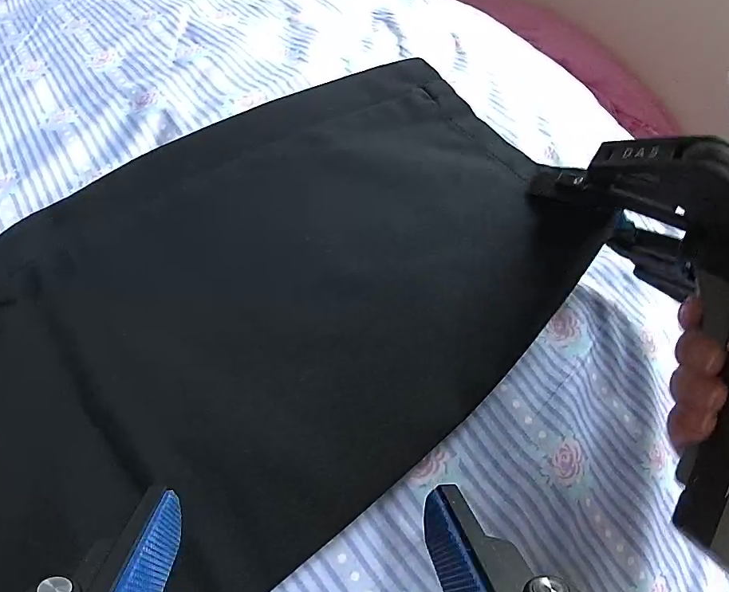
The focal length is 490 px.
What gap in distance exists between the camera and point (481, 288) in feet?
0.752

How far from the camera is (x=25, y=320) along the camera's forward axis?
179 mm

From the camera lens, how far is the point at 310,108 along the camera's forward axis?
275 millimetres

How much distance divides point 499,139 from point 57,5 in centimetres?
41.9

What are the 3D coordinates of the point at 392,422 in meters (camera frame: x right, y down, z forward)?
(0.011, 0.049, 0.189)

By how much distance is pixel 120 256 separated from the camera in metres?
0.205

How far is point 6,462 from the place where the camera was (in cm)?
14.7

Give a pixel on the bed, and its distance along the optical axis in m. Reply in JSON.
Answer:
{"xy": [69, 68], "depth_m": 0.286}

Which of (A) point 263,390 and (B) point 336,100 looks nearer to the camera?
(A) point 263,390

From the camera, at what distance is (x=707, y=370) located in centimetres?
14.4

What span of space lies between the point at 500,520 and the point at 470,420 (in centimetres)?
4.4

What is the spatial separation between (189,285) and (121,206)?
6.2 cm

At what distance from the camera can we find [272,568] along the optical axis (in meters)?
0.154

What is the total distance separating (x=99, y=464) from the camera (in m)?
0.157

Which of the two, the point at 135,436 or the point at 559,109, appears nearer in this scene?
the point at 135,436

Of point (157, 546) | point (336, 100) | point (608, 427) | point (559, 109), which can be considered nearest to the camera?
point (157, 546)

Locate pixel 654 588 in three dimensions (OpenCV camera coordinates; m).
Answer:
(0.140, 0.124, 0.167)

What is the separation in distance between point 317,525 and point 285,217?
13.9 centimetres
